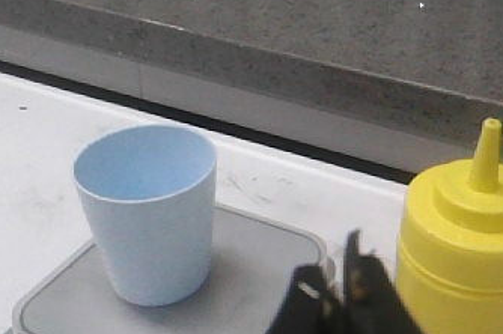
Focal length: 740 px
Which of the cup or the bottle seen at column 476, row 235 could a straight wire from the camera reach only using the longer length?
the cup
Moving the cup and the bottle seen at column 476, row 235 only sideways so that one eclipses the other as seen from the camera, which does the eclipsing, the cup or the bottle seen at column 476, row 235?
the bottle
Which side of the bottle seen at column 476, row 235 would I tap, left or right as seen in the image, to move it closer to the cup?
right
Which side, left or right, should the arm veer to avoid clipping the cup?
right
